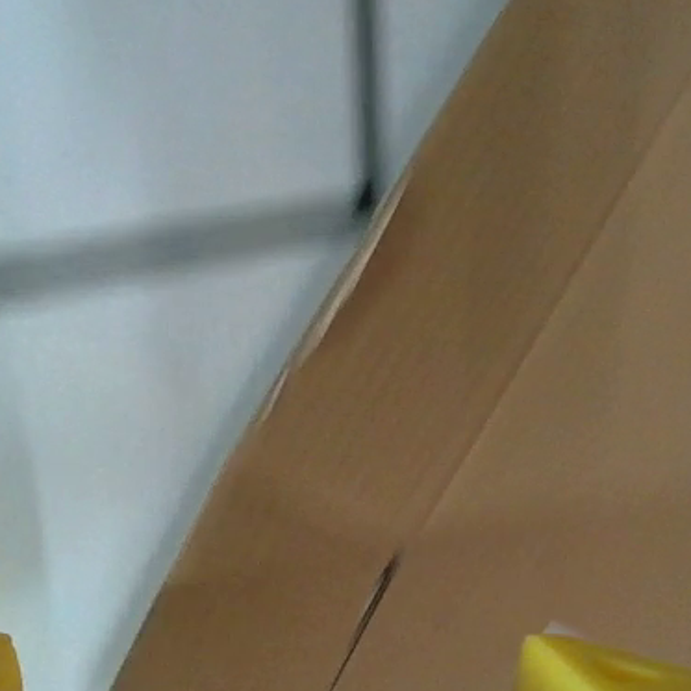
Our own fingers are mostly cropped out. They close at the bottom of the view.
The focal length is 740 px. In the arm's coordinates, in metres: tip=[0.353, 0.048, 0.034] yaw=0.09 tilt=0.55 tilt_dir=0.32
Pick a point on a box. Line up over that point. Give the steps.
Box: at (564, 401)
Spot straight below the gripper: (177, 569)
Error right in the picture ≈ 0.088 m
Error up in the picture ≈ 0.012 m
Picture right, in the arm's axes = (cos(yaw), sin(yaw)) = (cos(0.09), sin(0.09)) = (0.996, 0.090)
Picture up, in the arm's axes = (-sin(yaw), cos(yaw)) = (-0.090, 0.996)
Move = error right · picture right + error up · picture up = 0.088 · (0.996, 0.090) + 0.012 · (-0.090, 0.996) = (0.087, 0.020) m
Target = tip + move = (0.353, 0.048) + (0.087, 0.020) = (0.440, 0.068) m
Distance to move = √(0.087² + 0.020²) = 0.089 m
Lined up before moving (within 0.02 m)? 0.089 ≥ 0.02, so no
